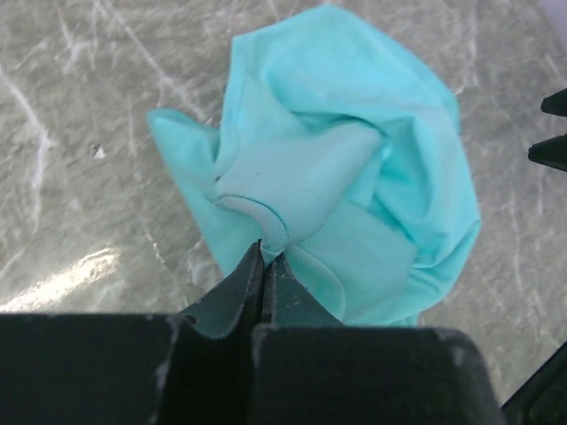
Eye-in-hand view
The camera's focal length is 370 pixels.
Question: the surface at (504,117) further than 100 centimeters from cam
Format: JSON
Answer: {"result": false}

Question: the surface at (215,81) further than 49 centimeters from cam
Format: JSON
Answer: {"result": false}

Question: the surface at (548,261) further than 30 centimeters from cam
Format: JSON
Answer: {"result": true}

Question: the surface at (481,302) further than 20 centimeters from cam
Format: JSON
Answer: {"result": true}

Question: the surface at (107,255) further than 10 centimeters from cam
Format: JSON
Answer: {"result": true}

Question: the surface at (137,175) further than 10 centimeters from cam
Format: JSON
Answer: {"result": true}

